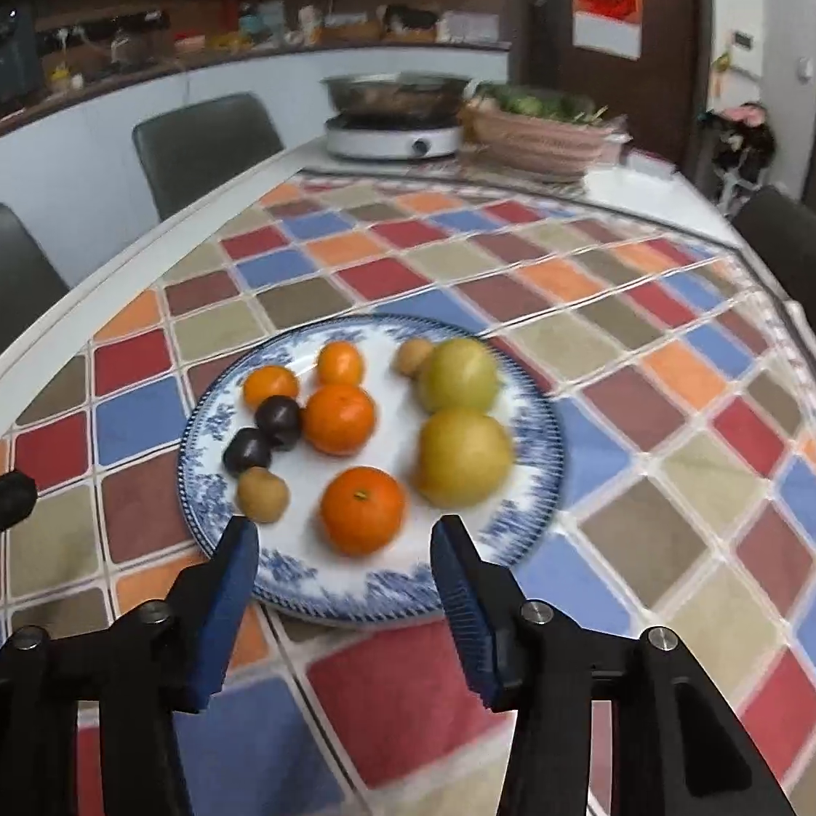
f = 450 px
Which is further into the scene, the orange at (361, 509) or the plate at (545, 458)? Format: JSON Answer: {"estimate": "plate"}
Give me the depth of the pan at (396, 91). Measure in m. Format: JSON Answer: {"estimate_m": 0.559}
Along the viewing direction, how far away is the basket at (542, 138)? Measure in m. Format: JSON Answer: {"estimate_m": 0.518}
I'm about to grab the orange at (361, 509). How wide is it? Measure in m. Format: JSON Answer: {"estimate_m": 0.042}
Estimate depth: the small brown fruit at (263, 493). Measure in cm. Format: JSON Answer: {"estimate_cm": 21.1}
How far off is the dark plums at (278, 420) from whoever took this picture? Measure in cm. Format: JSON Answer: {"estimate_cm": 23.9}
